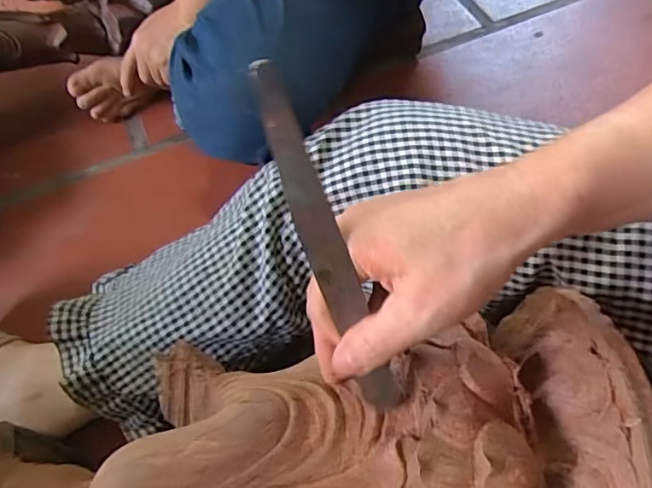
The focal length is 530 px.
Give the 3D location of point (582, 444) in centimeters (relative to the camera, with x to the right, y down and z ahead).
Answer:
(12.7, 9.9, 26.4)

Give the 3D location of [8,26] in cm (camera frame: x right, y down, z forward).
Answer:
(-36.9, -25.3, 62.3)

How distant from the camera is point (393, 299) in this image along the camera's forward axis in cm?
23.1

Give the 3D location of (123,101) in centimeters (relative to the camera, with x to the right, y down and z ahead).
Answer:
(-26.8, -18.8, 70.6)

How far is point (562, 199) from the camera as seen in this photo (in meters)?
0.221

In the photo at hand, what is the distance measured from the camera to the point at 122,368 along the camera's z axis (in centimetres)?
44.5

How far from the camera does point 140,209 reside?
0.649 metres

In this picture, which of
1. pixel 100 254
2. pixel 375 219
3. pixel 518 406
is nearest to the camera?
pixel 375 219

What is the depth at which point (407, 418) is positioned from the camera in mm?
272

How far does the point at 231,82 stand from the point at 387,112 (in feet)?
0.399

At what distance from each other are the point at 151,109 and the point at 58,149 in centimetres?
13.5

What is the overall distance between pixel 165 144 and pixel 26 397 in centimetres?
35.3

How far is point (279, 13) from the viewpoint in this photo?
0.420 m

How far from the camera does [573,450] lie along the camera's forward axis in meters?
0.267

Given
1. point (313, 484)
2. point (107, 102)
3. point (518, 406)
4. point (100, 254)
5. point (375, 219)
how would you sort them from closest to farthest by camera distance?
point (375, 219) → point (313, 484) → point (518, 406) → point (100, 254) → point (107, 102)

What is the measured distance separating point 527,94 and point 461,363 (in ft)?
1.737

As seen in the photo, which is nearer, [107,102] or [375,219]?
[375,219]

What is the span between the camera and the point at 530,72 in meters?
0.720

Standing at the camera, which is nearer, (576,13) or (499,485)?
(499,485)

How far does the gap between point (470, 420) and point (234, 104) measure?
0.263 meters

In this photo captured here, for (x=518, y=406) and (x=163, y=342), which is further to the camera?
(x=163, y=342)

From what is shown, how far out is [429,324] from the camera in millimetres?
220

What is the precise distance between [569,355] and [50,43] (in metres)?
0.657
